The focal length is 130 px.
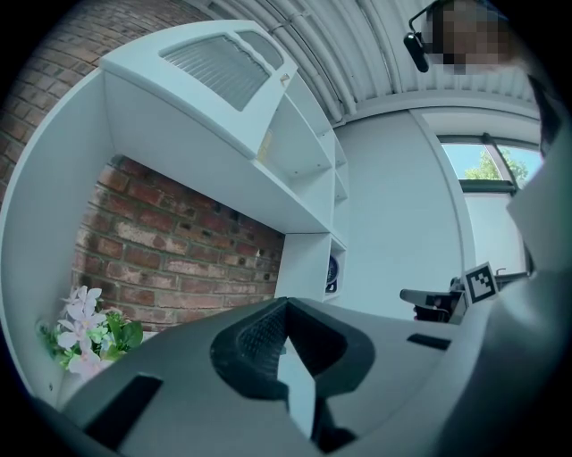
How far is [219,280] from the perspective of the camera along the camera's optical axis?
47.8cm

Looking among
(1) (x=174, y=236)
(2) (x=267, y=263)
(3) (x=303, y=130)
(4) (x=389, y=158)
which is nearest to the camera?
(1) (x=174, y=236)

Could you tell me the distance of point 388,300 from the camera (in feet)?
1.966

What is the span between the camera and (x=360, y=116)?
1.117 metres

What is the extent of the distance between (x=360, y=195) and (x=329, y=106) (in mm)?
914

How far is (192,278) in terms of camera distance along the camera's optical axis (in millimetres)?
399

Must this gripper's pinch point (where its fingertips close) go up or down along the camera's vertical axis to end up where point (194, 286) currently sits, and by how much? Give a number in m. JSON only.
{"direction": "down", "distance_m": 0.146}

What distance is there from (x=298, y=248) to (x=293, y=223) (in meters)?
0.143

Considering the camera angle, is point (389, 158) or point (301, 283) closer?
point (301, 283)

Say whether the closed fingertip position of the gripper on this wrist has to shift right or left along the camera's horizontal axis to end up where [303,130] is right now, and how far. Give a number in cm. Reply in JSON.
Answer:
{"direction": "right", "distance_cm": 6.1}

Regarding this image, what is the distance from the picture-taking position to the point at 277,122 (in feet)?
1.388

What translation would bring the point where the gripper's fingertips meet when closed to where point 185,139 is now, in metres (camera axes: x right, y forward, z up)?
(-0.179, 0.065, 0.208)

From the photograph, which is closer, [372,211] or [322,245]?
[322,245]

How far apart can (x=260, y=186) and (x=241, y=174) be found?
1.97 inches

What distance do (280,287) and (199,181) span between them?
520mm

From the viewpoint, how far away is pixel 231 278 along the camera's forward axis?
520mm

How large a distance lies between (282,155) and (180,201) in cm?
47.0

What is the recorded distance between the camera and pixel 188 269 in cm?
39.0

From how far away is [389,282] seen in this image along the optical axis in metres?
0.634

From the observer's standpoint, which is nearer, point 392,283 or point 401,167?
point 392,283

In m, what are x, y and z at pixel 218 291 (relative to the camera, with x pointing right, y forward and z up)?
(-0.261, 0.470, -0.244)

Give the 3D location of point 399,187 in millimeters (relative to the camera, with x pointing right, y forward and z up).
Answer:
(812, 776, 298)

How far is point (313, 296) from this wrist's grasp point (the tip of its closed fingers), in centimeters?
43.2

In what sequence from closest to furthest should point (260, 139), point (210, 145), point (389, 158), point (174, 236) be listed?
point (210, 145) → point (260, 139) → point (174, 236) → point (389, 158)

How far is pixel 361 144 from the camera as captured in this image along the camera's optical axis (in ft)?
3.579

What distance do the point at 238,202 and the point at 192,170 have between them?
0.530 ft

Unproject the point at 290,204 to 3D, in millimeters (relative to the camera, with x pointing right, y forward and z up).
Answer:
(13, 361, 67)
